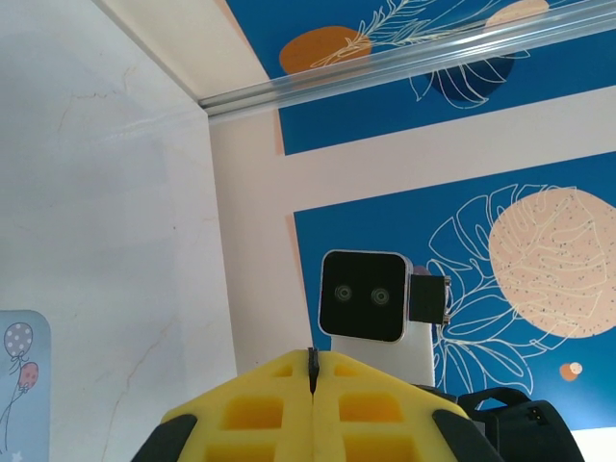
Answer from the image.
Question: Work out how far the surface at (x=154, y=99) is from the camera's viewpoint.
Answer: 52.4 centimetres

Question: Work out how far the surface at (x=343, y=29) is from the camera's viewpoint.
Answer: 60.2 centimetres

Question: Work out how far the surface at (x=18, y=162) is from the camera's viewpoint.
Answer: 29.6 centimetres

Question: Work out how far the surface at (x=361, y=179) is from the camera's viewpoint.
Answer: 68.7 centimetres

Question: Work out how far the surface at (x=275, y=180) is from the camera's viewpoint.
Answer: 71.5 centimetres

Question: Work out how far the surface at (x=271, y=209) is from the camera's viewpoint.
Answer: 70.8 centimetres

